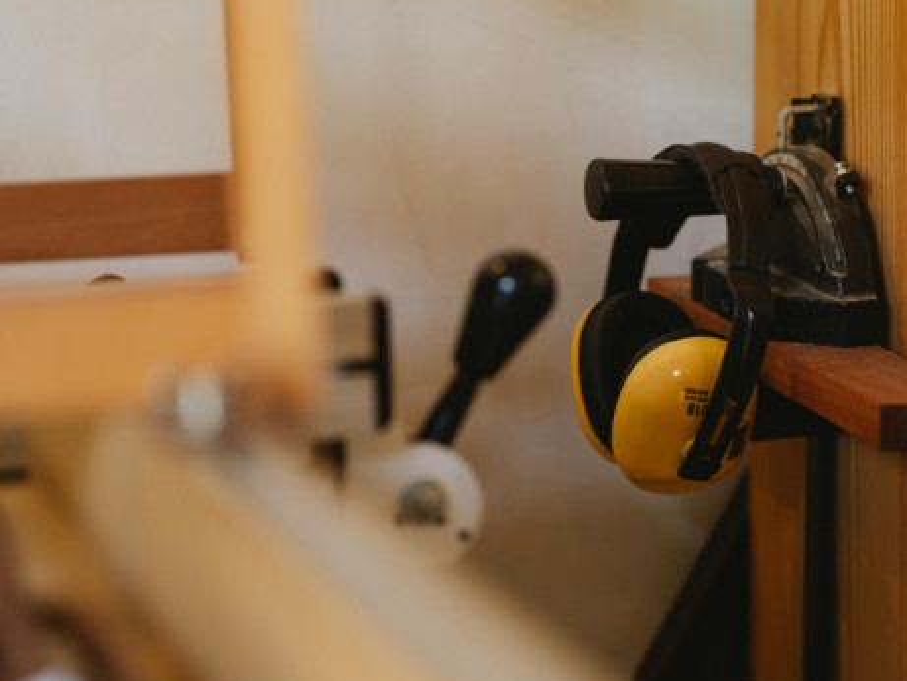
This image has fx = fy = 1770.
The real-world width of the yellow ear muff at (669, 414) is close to 0.081 meters.
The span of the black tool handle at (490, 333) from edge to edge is 0.038 meters.
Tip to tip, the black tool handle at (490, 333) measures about 0.132 meters.
